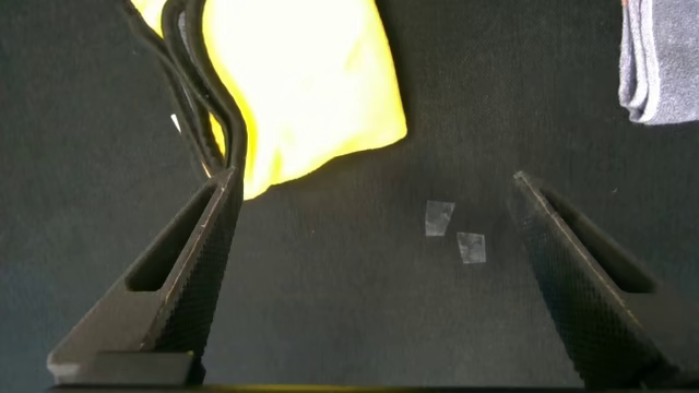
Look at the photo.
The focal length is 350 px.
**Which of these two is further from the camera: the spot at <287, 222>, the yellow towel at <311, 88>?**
The spot at <287, 222>.

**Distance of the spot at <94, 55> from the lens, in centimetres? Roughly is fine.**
27 cm.

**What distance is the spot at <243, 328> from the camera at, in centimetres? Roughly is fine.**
32 cm.

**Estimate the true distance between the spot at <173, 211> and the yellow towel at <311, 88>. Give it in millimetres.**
173 mm.

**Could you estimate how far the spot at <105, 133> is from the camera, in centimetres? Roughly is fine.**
29 cm.

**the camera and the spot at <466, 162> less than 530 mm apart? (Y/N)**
Y.

